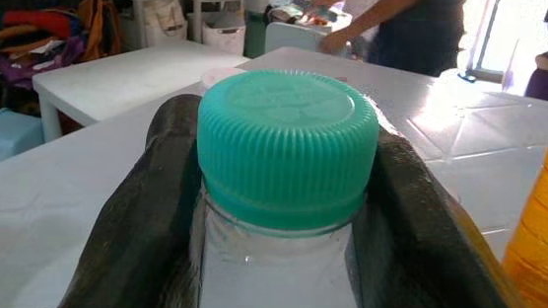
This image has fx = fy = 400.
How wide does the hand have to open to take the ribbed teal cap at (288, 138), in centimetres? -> Around 2.9cm across.
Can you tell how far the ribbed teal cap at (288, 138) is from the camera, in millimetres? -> Looks like 59mm.
